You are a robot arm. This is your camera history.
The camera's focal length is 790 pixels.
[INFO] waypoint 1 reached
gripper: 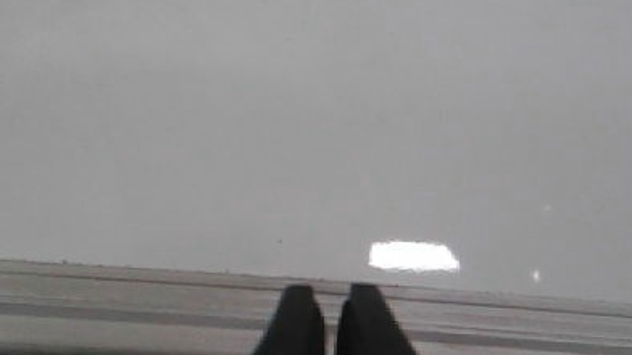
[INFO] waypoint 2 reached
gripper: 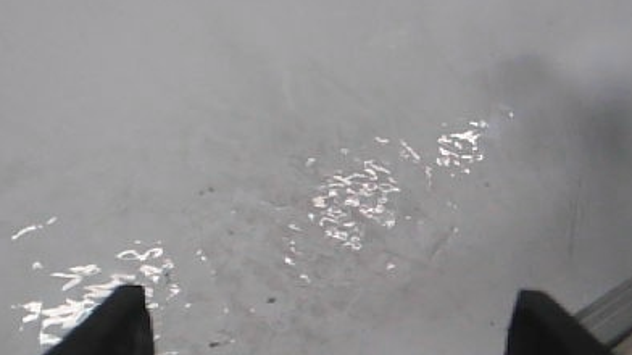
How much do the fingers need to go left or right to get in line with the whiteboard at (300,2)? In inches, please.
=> 0.4 inches to the left.
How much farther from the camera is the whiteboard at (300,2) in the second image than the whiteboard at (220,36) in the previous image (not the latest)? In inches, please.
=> 4.7 inches.
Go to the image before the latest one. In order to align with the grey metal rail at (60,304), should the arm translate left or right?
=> Left.
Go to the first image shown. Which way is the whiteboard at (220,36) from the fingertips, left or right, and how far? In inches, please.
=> 1.0 inches to the left.
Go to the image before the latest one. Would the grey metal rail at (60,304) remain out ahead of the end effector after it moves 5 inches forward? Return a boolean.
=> False
